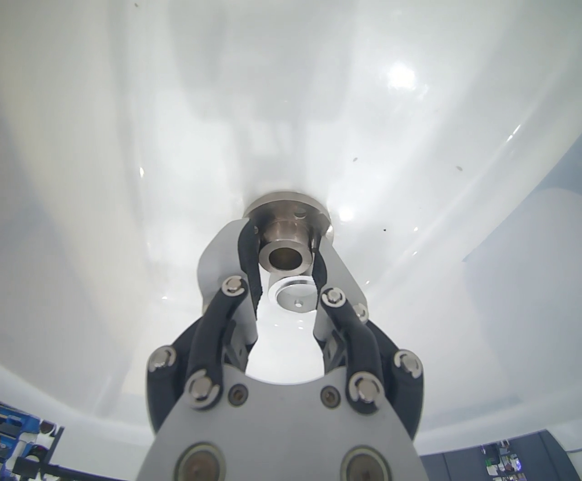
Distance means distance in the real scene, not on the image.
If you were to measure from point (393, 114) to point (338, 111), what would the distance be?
24 millimetres

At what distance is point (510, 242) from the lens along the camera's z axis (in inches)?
5.24

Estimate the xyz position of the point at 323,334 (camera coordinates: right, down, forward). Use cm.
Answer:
(1.7, 3.8, 9.0)

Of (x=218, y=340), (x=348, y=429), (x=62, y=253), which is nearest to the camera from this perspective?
(x=348, y=429)

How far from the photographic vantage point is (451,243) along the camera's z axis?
0.449ft

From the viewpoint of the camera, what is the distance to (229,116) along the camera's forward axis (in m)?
0.10

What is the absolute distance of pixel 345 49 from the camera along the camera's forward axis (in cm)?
7.8

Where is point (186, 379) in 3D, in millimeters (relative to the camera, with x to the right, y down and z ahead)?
(-29, 40, 62)

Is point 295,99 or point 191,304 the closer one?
point 295,99

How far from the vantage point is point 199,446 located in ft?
0.16

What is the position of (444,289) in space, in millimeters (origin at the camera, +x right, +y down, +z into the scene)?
(128, 36, 169)

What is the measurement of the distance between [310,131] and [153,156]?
0.08 m

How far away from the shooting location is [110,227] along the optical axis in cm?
14.1

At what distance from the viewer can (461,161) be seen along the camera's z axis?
10.3cm

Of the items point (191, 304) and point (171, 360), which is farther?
point (191, 304)

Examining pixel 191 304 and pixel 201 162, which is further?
pixel 191 304

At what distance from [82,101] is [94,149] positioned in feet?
0.07

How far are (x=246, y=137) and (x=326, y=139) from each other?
37 millimetres

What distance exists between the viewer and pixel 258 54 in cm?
8.0

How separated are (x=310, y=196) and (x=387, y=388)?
91mm

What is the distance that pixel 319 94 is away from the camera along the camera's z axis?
8.8 cm

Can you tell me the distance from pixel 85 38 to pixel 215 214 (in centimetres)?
9.3

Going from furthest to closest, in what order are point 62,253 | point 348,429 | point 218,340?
point 62,253
point 218,340
point 348,429
